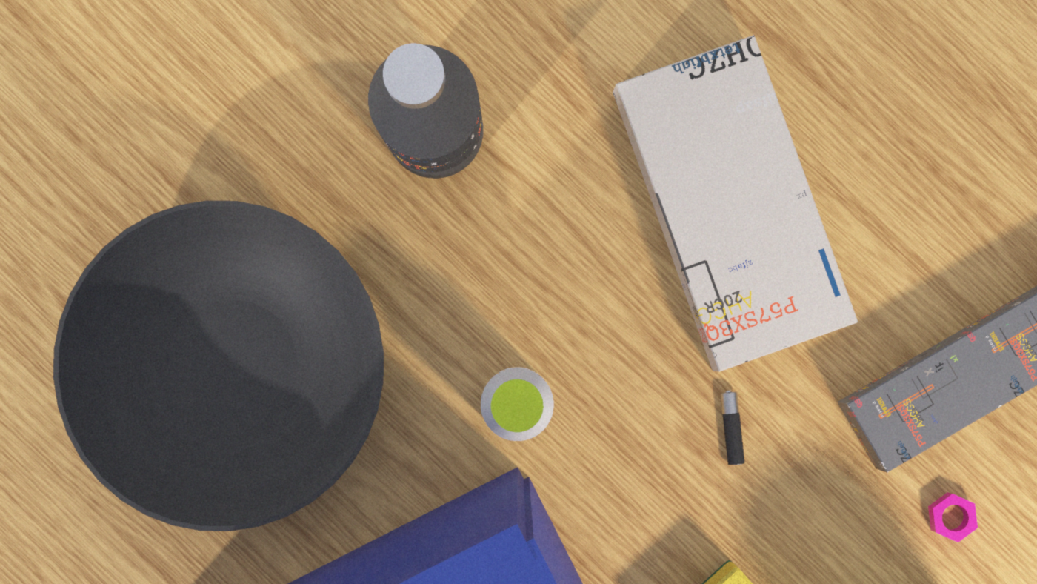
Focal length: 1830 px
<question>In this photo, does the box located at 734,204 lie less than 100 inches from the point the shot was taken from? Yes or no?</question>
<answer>yes</answer>
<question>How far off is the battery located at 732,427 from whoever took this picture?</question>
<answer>Around 43.9 inches.</answer>
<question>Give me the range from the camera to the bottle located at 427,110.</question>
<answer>Looks like 36.6 inches.</answer>
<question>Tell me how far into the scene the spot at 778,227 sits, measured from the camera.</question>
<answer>About 42.9 inches.</answer>
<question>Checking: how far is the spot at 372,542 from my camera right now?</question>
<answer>About 43.3 inches.</answer>
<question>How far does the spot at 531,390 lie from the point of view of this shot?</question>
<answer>About 40.9 inches.</answer>
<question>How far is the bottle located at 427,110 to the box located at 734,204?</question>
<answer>About 9.5 inches, straight-line.</answer>
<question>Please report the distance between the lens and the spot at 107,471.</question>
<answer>Roughly 42.4 inches.</answer>
